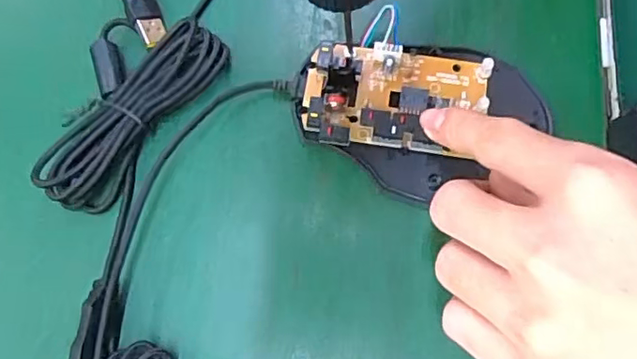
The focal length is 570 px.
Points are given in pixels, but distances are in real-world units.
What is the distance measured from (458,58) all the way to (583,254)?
13.0 cm

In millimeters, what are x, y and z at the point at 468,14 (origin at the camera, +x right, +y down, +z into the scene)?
(71, -78, 271)

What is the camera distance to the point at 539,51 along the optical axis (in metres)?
0.267

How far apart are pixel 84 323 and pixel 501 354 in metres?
0.157

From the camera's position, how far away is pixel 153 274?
247 millimetres

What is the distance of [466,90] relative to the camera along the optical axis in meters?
0.254

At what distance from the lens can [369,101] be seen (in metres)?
0.255

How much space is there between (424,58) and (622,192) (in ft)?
0.407

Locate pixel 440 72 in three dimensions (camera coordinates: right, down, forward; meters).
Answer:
(0.055, -0.048, 0.258)

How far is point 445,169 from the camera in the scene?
25.1cm

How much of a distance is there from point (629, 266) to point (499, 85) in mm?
129

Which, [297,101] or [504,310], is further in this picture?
[297,101]

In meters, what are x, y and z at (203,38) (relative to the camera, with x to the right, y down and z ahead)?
(-0.052, -0.064, 0.259)

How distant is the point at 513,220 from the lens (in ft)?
0.575

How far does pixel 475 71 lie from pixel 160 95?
140 mm

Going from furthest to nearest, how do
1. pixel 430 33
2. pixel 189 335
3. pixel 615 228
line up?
pixel 430 33 → pixel 189 335 → pixel 615 228

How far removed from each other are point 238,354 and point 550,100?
17.8 cm

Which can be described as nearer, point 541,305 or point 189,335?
point 541,305

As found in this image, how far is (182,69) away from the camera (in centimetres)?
25.8

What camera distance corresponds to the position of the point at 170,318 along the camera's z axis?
242 mm

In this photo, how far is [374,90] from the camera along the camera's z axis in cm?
25.6

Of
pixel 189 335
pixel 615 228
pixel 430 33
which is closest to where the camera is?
pixel 615 228

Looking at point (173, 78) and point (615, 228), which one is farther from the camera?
point (173, 78)
